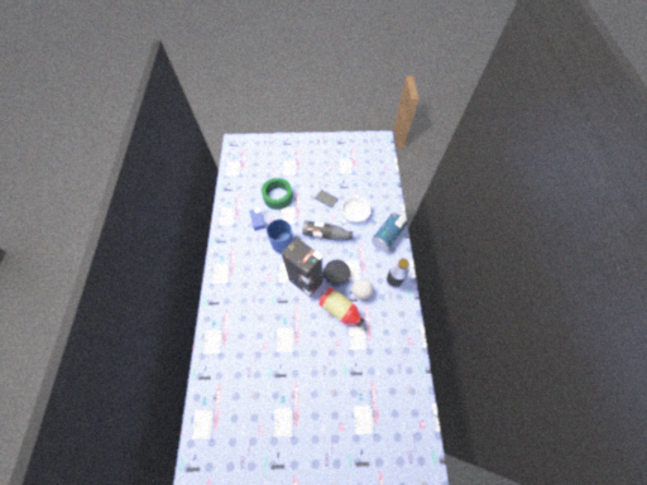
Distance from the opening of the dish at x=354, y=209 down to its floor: 30 millimetres
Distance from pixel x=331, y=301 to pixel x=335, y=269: 113 millimetres
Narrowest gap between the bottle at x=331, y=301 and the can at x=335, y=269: 13 millimetres
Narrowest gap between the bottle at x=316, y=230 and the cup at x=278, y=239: 30 millimetres
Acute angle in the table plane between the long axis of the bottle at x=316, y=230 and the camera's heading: 79 degrees
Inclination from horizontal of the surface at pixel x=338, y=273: 0 degrees
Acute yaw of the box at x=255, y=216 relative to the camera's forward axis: 17 degrees
